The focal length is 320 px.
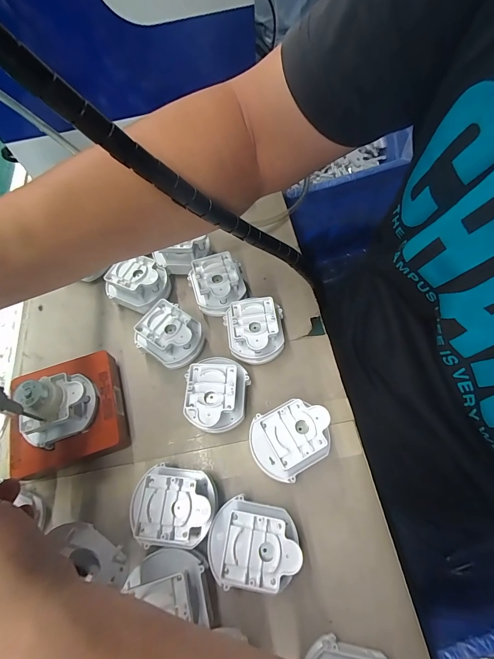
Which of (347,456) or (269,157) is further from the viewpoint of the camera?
(347,456)

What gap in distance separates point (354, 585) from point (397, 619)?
0.037 metres

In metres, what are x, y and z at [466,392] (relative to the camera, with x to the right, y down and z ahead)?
(0.152, 0.044, 0.219)

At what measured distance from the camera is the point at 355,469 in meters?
0.294

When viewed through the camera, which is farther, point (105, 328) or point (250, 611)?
point (105, 328)

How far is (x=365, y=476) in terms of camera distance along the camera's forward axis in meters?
0.292

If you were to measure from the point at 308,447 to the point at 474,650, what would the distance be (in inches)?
13.84

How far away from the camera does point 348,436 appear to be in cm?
30.7

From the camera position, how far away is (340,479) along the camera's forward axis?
0.957ft

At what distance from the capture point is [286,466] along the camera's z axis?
10.11 inches

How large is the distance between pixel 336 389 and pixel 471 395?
0.129 m

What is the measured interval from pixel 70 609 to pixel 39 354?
285 mm

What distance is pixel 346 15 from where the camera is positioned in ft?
0.595

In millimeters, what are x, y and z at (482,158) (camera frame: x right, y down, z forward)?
(121, -88, 162)

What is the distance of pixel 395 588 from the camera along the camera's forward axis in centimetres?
25.7

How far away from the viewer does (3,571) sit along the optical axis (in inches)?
5.77

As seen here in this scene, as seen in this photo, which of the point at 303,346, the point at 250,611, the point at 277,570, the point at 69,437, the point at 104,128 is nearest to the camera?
the point at 104,128

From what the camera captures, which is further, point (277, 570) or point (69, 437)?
point (69, 437)

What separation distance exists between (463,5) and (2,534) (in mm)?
341

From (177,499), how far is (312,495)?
122 mm

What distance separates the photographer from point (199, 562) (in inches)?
9.76

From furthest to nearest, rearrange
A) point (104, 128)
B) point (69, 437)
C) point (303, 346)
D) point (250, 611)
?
point (303, 346) → point (69, 437) → point (250, 611) → point (104, 128)

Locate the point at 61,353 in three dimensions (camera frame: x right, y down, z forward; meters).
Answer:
(-0.213, 0.028, 0.364)
